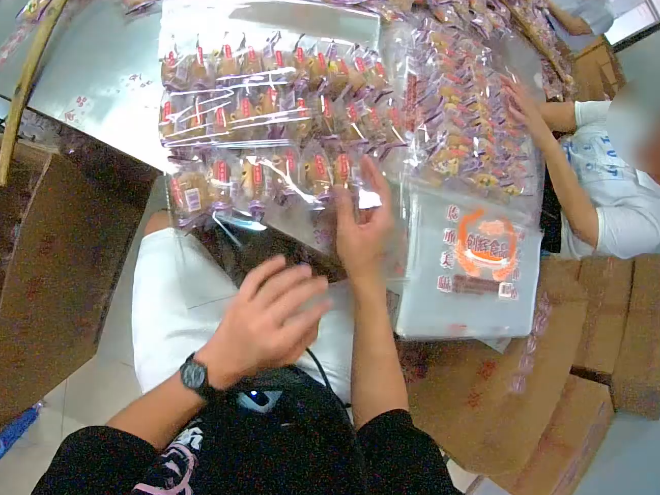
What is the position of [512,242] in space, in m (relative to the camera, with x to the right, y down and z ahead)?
(0.395, -0.013, 0.587)

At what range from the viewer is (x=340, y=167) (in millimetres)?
409

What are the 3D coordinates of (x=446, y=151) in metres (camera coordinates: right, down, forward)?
(0.194, -0.152, 0.468)

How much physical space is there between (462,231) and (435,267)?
0.091 metres

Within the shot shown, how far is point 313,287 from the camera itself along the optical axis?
315 millimetres

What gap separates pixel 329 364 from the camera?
1.653ft

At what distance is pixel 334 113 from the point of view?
0.400 metres

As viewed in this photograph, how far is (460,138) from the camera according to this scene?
485 millimetres

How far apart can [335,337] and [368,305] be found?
18.7 centimetres

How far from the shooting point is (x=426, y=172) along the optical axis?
52.2cm

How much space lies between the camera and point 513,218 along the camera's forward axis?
587mm

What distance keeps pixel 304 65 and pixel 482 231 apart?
42.7 cm

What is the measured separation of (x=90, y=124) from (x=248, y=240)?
0.303m

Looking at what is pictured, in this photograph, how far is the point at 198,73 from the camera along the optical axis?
1.108 feet

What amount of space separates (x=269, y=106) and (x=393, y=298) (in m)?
0.334

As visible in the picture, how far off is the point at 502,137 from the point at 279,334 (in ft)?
1.748

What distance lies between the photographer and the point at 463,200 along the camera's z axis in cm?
53.3

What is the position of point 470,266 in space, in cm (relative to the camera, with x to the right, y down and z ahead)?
(26.3, 3.2, 54.1)
